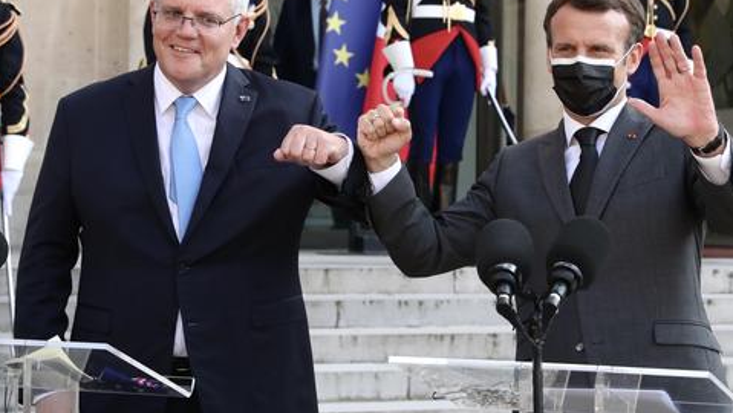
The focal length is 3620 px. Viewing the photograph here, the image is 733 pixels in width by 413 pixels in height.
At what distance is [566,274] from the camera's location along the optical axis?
6700mm

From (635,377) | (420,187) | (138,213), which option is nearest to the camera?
(635,377)

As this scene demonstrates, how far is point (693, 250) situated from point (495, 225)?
1.15 metres

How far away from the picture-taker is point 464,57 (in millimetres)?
20361

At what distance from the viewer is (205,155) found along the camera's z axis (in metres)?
8.12

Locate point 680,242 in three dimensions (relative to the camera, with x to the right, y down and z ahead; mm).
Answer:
(684, 78, 7892)

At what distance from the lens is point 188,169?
808 centimetres

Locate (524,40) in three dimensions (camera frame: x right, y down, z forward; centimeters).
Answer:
(109, -115, 2511)

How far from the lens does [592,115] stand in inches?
318

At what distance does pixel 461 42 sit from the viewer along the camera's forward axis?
20.3m

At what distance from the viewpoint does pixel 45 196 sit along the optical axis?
322 inches

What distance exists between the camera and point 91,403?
26.3ft

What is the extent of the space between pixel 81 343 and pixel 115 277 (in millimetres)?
771

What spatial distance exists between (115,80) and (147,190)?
0.48 m

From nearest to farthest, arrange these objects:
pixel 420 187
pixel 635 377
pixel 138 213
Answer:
1. pixel 635 377
2. pixel 138 213
3. pixel 420 187

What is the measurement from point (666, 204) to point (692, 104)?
0.34 metres

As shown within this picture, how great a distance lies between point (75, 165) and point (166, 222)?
33cm

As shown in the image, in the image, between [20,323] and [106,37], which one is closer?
[20,323]

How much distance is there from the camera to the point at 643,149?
317 inches

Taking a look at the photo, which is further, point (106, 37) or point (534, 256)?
point (106, 37)

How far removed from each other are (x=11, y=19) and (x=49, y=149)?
7.53 meters

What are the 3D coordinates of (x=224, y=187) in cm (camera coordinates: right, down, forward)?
(-31, -4, 799)

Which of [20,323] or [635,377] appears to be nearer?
[635,377]
